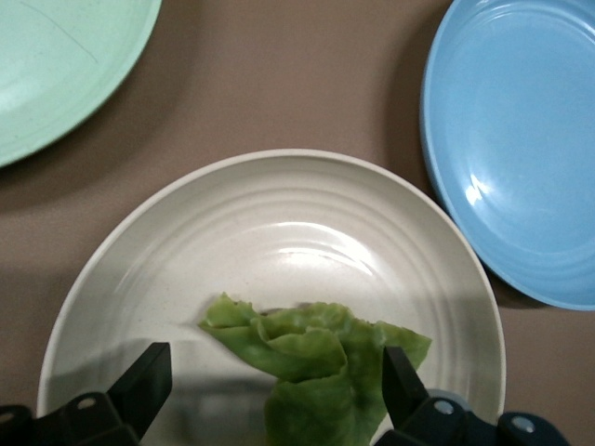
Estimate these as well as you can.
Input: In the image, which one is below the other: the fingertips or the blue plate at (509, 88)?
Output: the fingertips
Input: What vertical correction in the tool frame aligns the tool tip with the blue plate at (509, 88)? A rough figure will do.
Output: up: 139 millimetres
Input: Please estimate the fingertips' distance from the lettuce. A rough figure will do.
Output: 36 millimetres
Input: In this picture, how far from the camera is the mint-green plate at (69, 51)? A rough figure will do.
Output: 151 millimetres
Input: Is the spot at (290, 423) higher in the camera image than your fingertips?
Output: no
